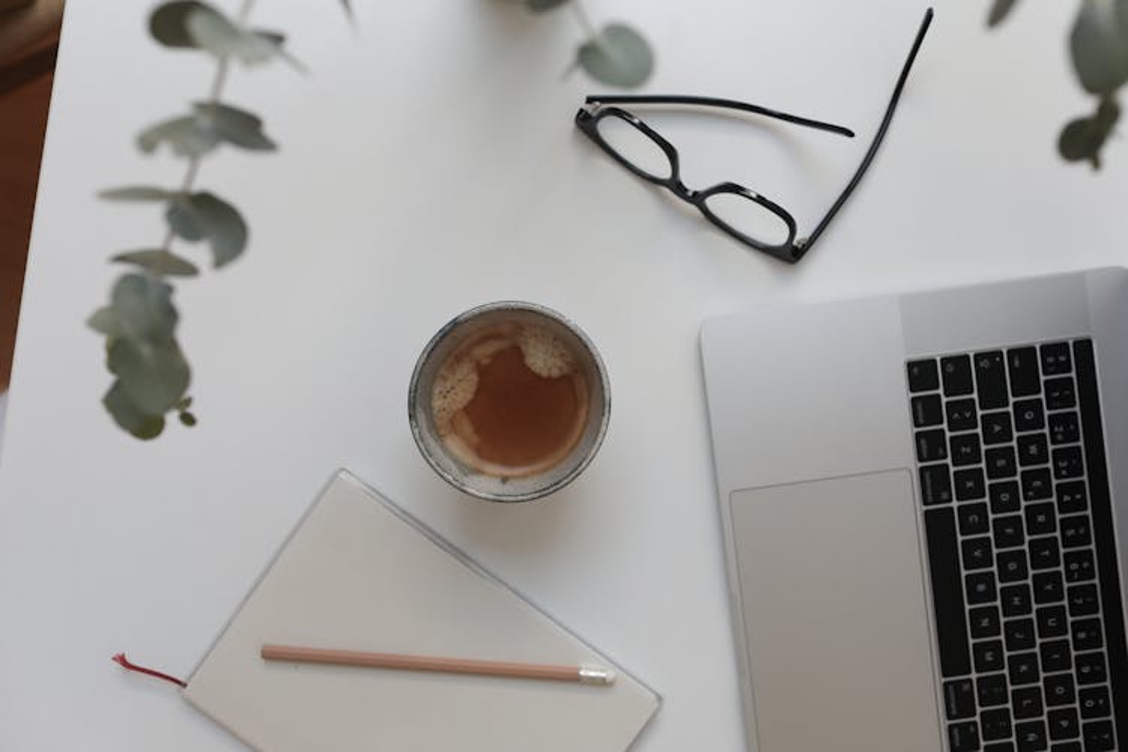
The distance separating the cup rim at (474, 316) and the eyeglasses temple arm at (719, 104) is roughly eighteen centimetres.
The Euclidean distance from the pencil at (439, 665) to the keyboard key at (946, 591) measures twenty-seven centimetres.
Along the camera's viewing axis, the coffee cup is eighty-five centimetres out.
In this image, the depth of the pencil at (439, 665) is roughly eighty-seven centimetres.
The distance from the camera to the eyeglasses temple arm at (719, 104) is eighty-six centimetres.
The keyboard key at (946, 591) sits eighty-six centimetres from the camera.
